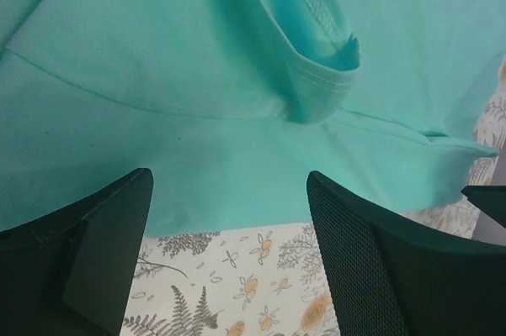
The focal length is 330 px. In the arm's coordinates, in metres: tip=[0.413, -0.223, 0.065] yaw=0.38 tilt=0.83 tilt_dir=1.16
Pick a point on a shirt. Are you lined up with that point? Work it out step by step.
Shirt: at (161, 76)
Spot straight below the gripper: (176, 148)
Offset right in the image ≈ -0.007 m
Offset up in the image ≈ 0.040 m
Image right, in the arm's axes = (cos(yaw), sin(yaw)) = (cos(0.38), sin(0.38)) = (0.929, 0.371)
Image up, in the arm's axes = (-sin(yaw), cos(yaw)) = (-0.371, 0.929)
Move = offset right × image right + offset up × image up = -0.007 × (0.929, 0.371) + 0.040 × (-0.371, 0.929) = (-0.021, 0.035) m
Goal = tip + move = (0.413, -0.223) + (-0.021, 0.035) = (0.392, -0.188) m
Length of the move = √((-0.021)² + 0.035²) = 0.041 m
Lined up (within 0.02 m)? 0.041 ≥ 0.02, so no
